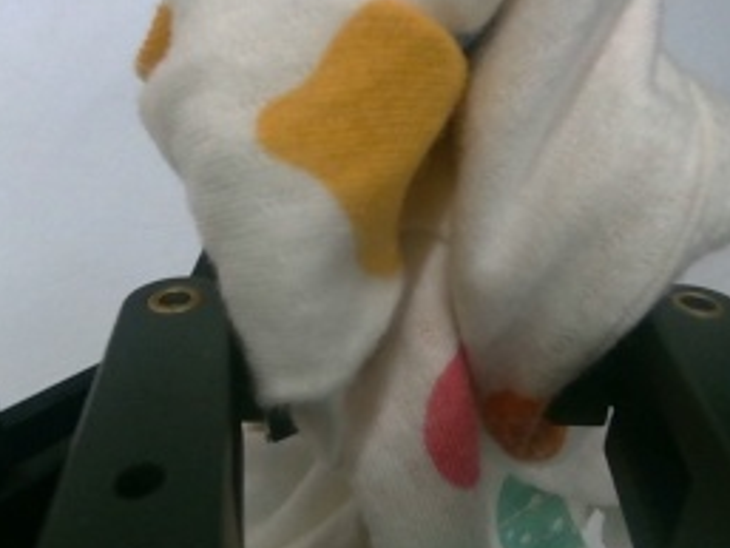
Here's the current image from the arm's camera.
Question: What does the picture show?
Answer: A close-up of off-white patterned fabric between two dark gripper fingers.

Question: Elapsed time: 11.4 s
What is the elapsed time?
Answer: 11.4 s

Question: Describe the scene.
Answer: A soft, off-white fabric item with colored patches in yellow, pink, orange and green hangs in folds close to the camera. Dark gripper fingers are on either side of it. The background is a plain pale surface.

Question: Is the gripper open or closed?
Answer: Open, with fabric between the fingers

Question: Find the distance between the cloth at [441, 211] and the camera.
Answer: About 0.081 m

